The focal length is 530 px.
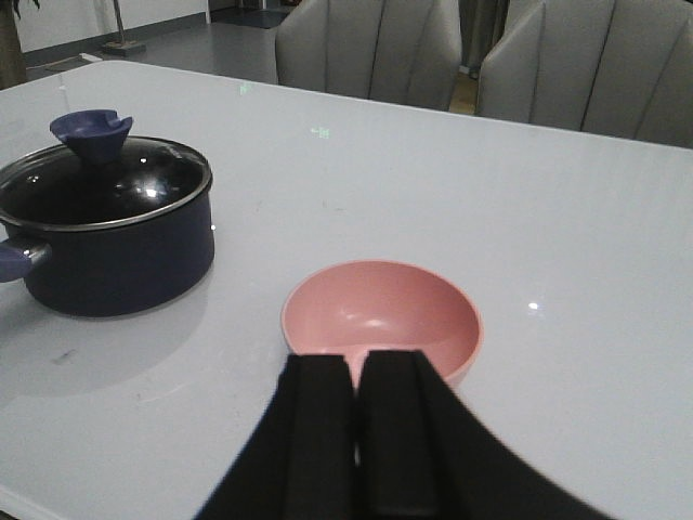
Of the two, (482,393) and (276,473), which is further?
(482,393)

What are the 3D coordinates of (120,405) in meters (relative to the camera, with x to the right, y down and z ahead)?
(-0.150, 0.107, 0.363)

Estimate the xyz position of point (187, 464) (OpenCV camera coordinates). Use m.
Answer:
(-0.094, 0.132, 0.327)

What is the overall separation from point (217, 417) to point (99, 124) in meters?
0.256

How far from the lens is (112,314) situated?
1.409 ft

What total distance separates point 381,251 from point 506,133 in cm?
40.0

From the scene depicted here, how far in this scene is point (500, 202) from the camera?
2.065 feet

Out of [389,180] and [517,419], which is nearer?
[517,419]

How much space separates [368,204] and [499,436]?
1.066 feet

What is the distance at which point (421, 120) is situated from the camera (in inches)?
33.92

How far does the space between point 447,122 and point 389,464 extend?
82.2cm

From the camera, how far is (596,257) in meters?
0.536

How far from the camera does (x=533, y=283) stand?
1.625 ft

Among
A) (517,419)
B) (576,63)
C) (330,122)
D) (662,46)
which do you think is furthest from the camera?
(576,63)

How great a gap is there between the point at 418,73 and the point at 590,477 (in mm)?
1134

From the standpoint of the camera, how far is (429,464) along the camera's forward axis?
8.4 cm

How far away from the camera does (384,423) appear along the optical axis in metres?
0.092

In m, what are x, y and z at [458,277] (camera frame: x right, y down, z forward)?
(0.108, 0.028, 0.499)

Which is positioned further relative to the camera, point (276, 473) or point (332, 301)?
point (332, 301)

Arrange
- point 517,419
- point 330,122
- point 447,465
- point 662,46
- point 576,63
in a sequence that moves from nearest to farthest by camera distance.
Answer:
1. point 447,465
2. point 517,419
3. point 330,122
4. point 662,46
5. point 576,63

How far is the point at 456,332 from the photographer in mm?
383

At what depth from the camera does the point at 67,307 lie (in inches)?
16.75

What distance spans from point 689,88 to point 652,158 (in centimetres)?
42.6
